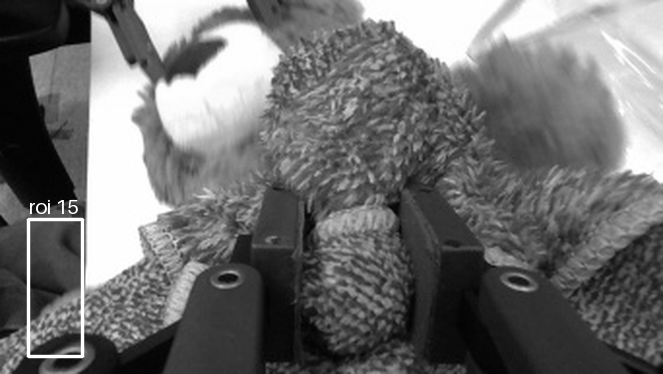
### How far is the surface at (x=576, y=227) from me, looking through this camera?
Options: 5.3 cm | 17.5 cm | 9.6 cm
9.6 cm

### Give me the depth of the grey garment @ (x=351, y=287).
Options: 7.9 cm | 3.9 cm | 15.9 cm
7.9 cm

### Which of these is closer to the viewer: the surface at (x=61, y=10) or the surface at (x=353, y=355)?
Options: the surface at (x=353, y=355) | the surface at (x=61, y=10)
the surface at (x=353, y=355)

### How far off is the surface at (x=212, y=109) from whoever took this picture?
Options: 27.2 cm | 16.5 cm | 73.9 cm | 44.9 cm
16.5 cm

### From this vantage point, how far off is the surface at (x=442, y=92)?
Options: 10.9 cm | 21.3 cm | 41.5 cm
10.9 cm

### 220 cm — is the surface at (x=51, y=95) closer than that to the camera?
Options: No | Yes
Yes

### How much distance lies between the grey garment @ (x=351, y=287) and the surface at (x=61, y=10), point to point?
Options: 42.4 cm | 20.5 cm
42.4 cm

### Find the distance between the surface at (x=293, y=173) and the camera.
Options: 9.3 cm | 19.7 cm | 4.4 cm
9.3 cm

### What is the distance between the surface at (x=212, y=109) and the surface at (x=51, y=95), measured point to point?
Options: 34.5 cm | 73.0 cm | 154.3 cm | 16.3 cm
154.3 cm

